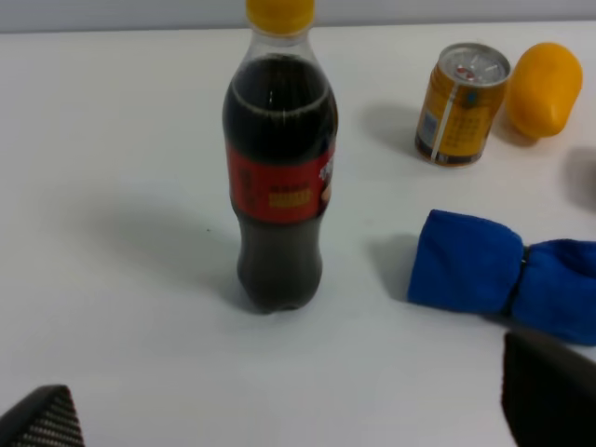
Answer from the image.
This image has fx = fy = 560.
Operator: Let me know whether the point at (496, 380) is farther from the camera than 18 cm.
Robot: Yes
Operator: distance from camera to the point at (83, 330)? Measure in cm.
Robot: About 44.4 cm
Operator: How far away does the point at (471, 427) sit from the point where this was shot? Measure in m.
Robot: About 0.399 m
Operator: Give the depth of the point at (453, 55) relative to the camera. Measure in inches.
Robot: About 20.2 in
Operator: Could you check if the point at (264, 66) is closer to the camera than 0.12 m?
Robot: No
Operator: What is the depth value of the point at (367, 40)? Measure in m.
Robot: About 0.713 m
